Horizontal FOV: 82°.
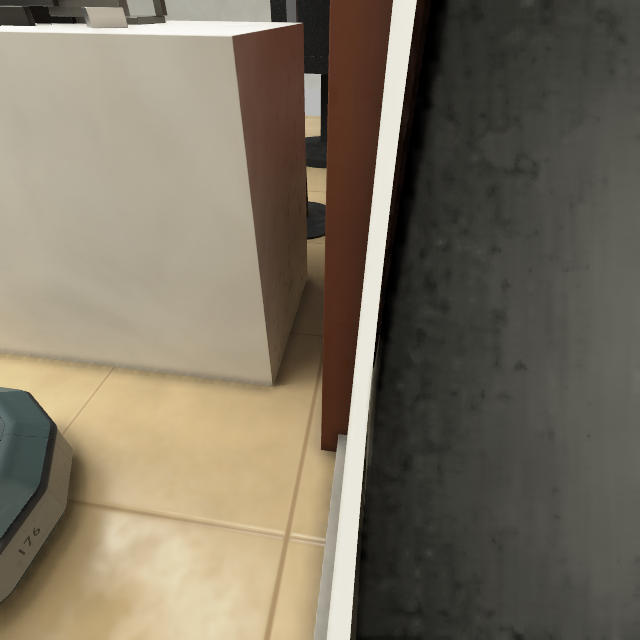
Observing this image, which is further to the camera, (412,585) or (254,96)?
(254,96)

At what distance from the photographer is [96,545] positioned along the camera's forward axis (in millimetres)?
722

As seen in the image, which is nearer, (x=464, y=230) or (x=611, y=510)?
(x=611, y=510)

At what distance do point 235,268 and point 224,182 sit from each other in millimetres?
183

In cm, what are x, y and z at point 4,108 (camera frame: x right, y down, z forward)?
(-54.6, -36.6, 63.3)

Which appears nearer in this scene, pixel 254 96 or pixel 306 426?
pixel 254 96

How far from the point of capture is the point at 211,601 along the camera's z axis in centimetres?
65.6

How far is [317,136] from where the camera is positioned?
110.64 inches

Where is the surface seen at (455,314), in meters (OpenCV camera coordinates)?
(0.073, -0.003, 0.196)

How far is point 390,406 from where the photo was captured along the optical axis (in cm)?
46.6

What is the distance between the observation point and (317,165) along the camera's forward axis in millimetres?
2410

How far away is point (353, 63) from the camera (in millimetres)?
379

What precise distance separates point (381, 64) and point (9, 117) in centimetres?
67.0

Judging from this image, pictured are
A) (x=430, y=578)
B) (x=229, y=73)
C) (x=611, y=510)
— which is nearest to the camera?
(x=611, y=510)

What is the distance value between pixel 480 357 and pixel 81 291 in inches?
38.98

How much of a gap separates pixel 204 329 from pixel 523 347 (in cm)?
87.7

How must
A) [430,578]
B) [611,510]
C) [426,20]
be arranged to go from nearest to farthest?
[611,510] < [430,578] < [426,20]

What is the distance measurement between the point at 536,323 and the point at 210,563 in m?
0.803

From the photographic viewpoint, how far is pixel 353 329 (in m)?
0.616

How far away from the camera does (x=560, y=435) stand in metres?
0.088

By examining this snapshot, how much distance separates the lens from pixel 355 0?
0.347 meters

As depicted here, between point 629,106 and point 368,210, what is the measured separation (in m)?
0.414

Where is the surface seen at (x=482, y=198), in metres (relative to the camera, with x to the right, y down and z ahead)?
(0.076, -0.056, 0.170)
